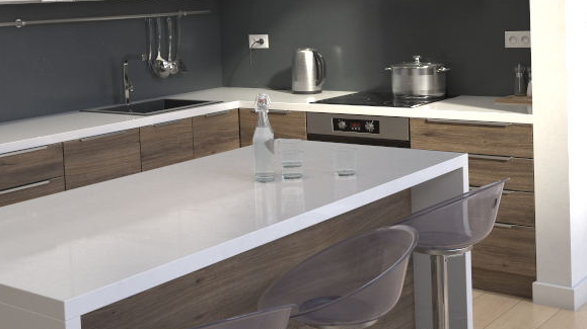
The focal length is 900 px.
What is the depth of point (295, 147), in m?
2.749
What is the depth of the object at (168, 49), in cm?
544.3
